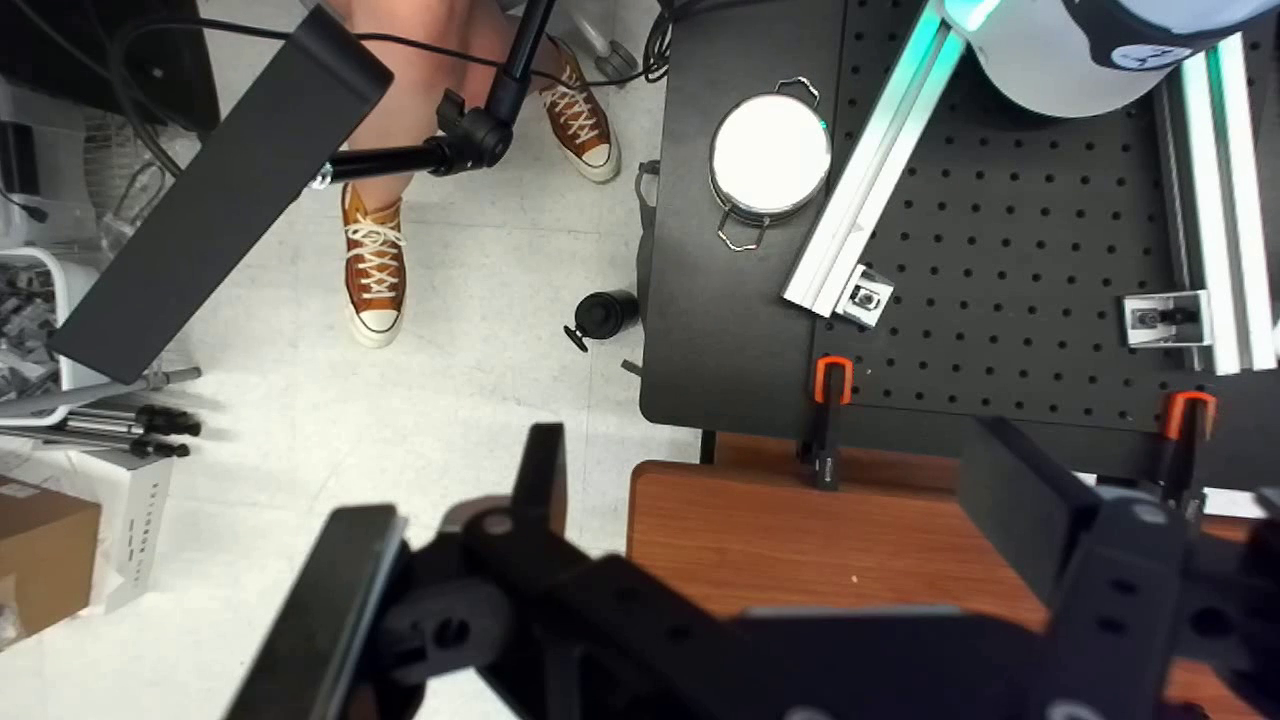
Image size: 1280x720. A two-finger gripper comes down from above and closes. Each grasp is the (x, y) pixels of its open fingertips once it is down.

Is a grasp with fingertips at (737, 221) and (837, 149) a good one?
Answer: Yes

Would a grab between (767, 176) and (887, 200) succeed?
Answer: No

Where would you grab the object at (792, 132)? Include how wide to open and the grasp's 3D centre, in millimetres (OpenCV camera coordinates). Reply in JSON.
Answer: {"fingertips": [[708, 174], [828, 184]], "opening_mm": 90, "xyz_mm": [96, -138, 552]}

